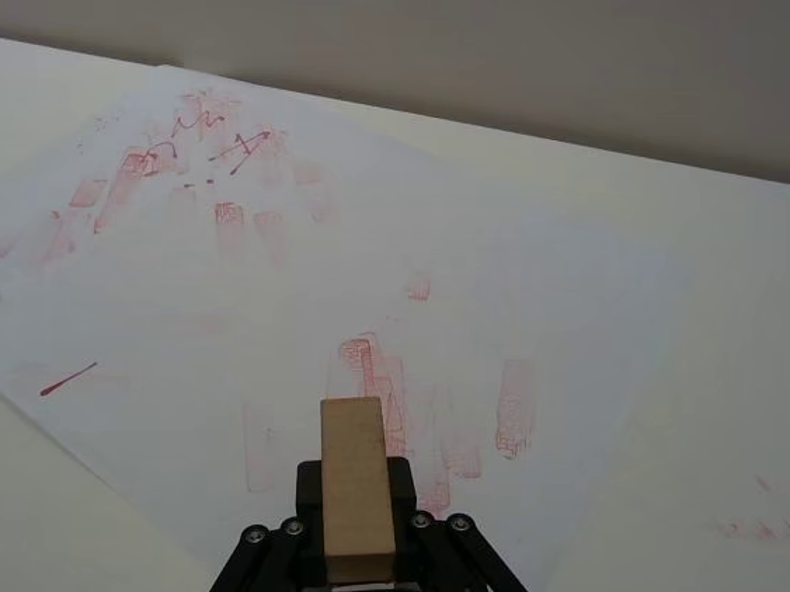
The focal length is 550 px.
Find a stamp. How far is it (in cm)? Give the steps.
Location: (352, 479)
Endpoints: (322, 492), (390, 488)
Size in the image = √((390 - 322)² + (492 - 488)²) = 68 px
Actual size ≈ 1.8 cm
Distance from the camera = focal length × actual size / size in the image = 550 × 1.8 / 68 = 14.6 cm
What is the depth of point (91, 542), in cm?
17.5
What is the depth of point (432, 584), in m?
0.13
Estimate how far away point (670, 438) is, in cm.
18.9
